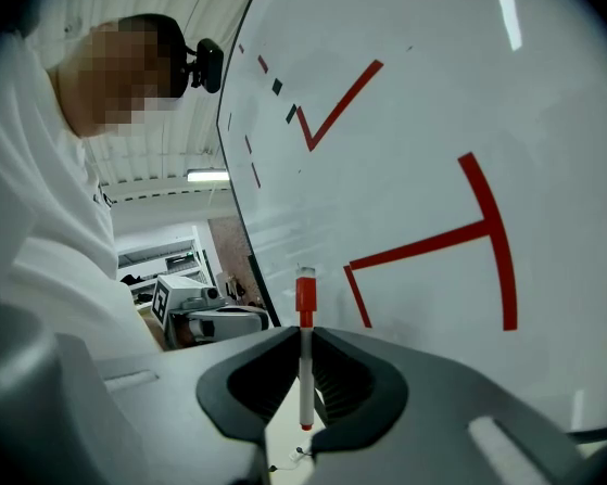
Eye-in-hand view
Input: Need depth of the whiteboard marker at pixel <306, 349> from the camera. Report lengths in millimeters.
Output: 104
Input: Check whether the distance from the camera to pixel <171, 188> exceeds 3000 mm. Yes or no?
Output: no
Input: Who's closer to the camera, pixel <213, 315> or pixel <219, 243>?
Output: pixel <213, 315>
Input: Estimate how far from the lens pixel <216, 169> is. Report lengths in millimeters.
Output: 1735
Input: If I'm looking through this camera, how far away is pixel <270, 124>? Report lengths in millimeters.
Output: 235
Input: The whiteboard marker at pixel <306, 349> and pixel <216, 169>: distance? Report lengths in millimeters.
Output: 2151
